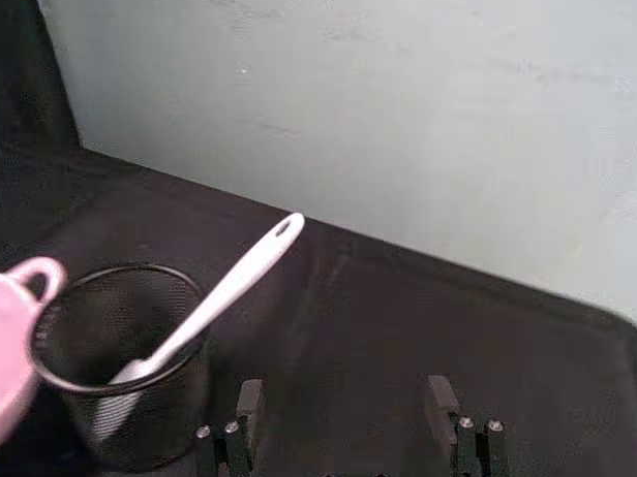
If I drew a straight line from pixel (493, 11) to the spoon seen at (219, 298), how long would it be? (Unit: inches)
22.6

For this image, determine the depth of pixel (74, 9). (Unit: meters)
0.758

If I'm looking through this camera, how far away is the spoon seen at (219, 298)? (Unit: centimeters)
20.2

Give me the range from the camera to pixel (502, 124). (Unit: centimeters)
64.0

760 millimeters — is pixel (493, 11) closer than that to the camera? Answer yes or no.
yes

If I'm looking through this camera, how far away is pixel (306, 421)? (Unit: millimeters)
300

